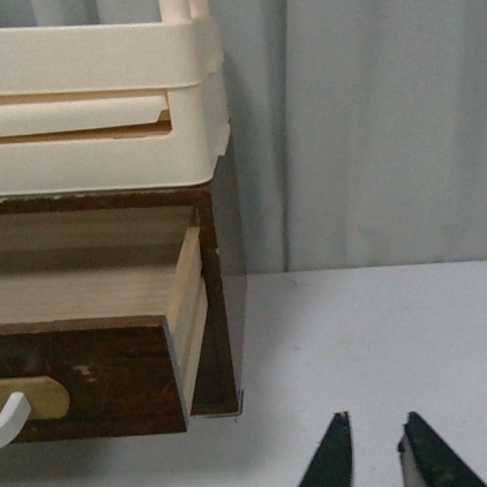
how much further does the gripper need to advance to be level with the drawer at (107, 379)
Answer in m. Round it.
0.15 m
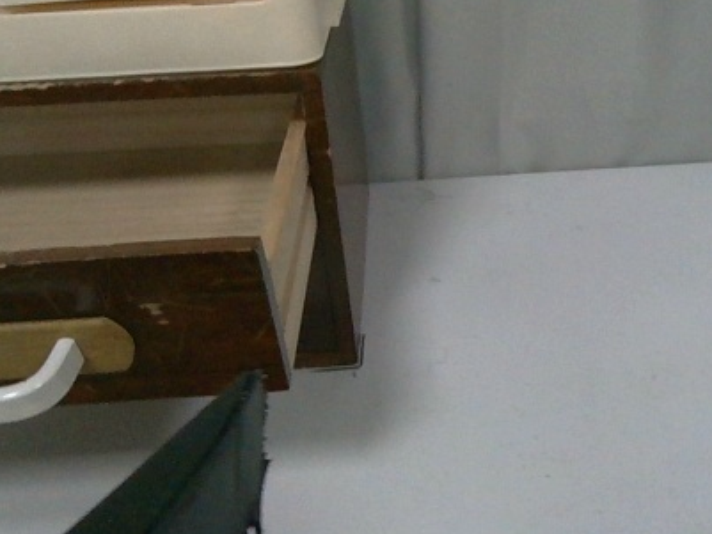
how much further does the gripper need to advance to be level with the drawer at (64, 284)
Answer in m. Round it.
0.15 m
